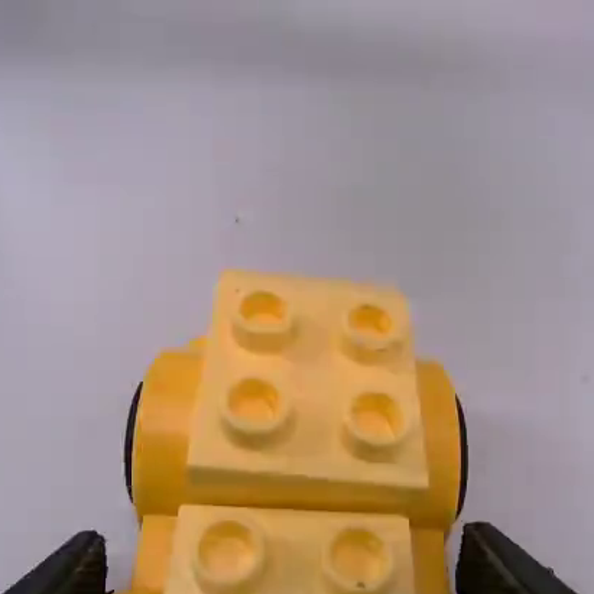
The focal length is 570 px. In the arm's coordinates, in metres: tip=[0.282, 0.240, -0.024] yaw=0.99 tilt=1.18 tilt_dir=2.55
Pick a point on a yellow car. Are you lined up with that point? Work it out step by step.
Yellow car: pixel (289, 549)
Going straight down, the gripper lands at: (287, 561)
Gap right in the picture ≈ 0.000 m
Gap up in the picture ≈ -0.007 m, ignoring height (the point only appears above the landing spot because of the viewpoint)
Picture right, in the arm's axes = (cos(yaw), sin(yaw)) = (cos(0.99), sin(0.99)) = (0.549, 0.836)
Picture up, in the arm's axes = (-sin(yaw), cos(yaw)) = (-0.836, 0.549)
Move = gap right × picture right + gap up × picture up = 0.000 × (0.549, 0.836) + (-0.007) × (-0.836, 0.549) = (0.006, -0.004) m
Target = tip + move = (0.282, 0.240) + (0.006, -0.004) = (0.288, 0.236) m
Distance to move = √(0.006² + (-0.004)²) = 0.007 m
Lined up (within 0.02 m)? 0.007 < 0.02, so yes
